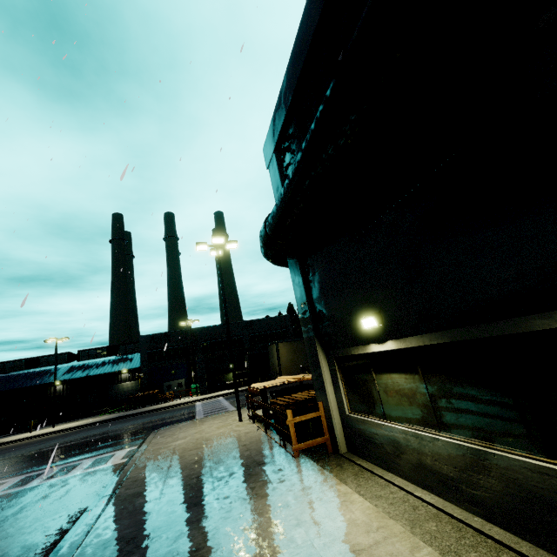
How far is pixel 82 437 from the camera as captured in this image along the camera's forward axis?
70.3 ft

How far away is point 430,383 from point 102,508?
805cm

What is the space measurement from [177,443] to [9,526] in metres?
5.44

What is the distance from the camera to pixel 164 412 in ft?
91.1

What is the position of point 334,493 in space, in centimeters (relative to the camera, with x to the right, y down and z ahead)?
(108, 415, 536)

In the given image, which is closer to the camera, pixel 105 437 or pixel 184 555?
pixel 184 555

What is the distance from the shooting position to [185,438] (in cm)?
1279

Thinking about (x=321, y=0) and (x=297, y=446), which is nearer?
(x=321, y=0)

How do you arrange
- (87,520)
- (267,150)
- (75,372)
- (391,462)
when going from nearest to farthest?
(391,462)
(87,520)
(267,150)
(75,372)

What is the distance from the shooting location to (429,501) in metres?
4.68

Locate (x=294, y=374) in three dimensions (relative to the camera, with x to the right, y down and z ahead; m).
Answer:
(1.18, 7.05, 20.41)

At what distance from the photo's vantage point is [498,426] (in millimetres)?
3812

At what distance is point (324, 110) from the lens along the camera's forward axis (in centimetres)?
464

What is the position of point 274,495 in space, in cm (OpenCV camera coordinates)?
(-8, 449, 575)

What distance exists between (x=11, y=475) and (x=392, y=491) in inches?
697

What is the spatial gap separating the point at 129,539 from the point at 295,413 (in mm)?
6207

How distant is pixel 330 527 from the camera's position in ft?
14.3

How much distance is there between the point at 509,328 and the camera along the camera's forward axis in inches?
136

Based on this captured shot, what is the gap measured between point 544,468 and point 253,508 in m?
4.74

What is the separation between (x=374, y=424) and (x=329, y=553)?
9.57 ft

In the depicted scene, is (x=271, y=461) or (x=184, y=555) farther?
(x=271, y=461)

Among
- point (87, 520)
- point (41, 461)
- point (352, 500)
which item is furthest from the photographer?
point (41, 461)

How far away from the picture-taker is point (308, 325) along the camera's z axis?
28.9 feet
